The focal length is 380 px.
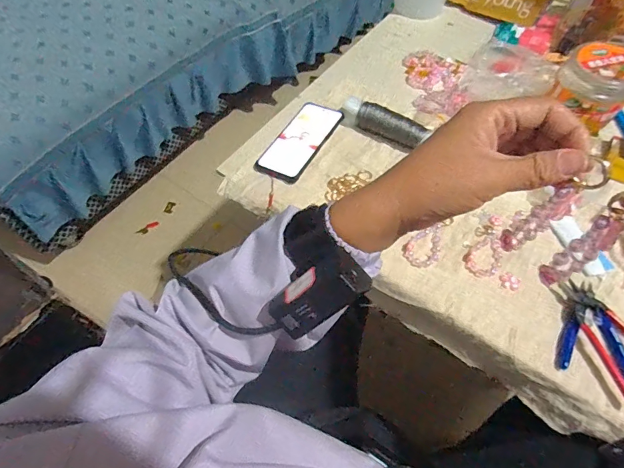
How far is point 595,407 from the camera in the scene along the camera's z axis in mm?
425

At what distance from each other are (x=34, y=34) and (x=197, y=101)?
1.280ft

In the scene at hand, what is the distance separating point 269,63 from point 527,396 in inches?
44.33

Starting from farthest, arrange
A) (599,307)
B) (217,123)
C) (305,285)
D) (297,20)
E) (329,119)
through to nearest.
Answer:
(217,123)
(297,20)
(329,119)
(599,307)
(305,285)

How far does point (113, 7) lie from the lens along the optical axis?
92.9 centimetres

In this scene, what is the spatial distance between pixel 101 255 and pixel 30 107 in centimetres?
46.6

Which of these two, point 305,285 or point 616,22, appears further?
point 616,22

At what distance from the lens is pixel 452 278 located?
495mm

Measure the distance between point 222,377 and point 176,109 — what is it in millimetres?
935

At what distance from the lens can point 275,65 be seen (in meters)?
1.231

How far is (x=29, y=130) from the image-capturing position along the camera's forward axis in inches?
31.36

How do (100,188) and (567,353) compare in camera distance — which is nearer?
(567,353)

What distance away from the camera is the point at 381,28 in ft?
2.618

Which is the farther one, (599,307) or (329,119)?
(329,119)

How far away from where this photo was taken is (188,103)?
108.8cm

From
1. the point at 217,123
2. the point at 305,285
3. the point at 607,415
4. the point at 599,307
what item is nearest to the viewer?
the point at 305,285

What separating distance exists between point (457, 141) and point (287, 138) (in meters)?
0.409

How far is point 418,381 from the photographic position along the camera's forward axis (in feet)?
2.063

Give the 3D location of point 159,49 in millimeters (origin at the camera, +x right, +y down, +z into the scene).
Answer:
(-374, -451, 934)

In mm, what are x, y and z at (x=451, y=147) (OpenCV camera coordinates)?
(88, -55, 240)

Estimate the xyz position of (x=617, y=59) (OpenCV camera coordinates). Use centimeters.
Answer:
(45.6, -26.0, 56.9)

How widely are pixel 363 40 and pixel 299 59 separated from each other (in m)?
0.558

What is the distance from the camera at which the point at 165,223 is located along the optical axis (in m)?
1.204
